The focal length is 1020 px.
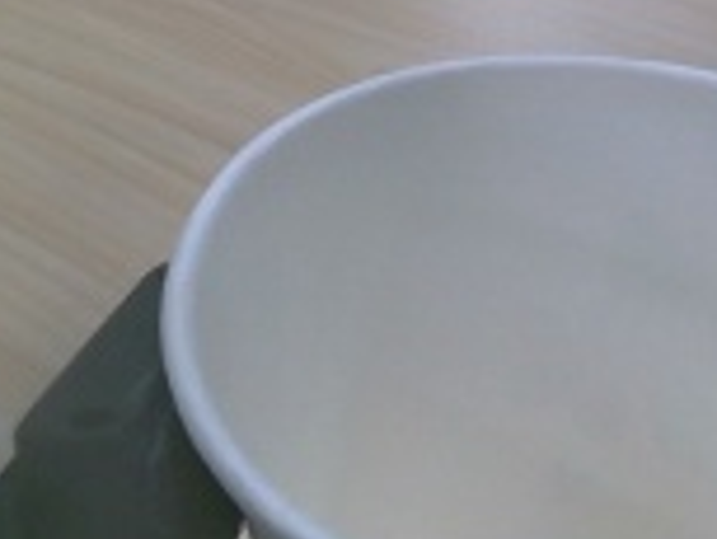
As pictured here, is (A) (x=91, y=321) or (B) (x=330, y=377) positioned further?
(A) (x=91, y=321)

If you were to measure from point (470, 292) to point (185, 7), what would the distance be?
0.267 meters

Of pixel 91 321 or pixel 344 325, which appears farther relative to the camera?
pixel 91 321

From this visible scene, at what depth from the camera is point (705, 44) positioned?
298 mm

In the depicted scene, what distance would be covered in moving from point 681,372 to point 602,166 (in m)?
0.024

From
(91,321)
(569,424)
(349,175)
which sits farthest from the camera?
(91,321)

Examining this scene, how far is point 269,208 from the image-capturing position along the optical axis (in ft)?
0.285

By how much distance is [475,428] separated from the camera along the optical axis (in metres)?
0.114

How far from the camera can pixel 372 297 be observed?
0.322 ft

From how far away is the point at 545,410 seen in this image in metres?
0.114

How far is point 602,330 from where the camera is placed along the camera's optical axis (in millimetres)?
106

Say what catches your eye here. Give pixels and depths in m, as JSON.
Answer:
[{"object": "single white paper cup", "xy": [611, 396], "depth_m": 0.110}]

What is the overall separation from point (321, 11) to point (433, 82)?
25.1cm

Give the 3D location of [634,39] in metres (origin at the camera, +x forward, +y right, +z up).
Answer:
(0.304, 0.085, 0.070)

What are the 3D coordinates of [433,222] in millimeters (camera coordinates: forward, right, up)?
(98, 7, 4)

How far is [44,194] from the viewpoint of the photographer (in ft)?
0.949

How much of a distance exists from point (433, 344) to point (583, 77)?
0.031 meters

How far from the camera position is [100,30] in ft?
1.121
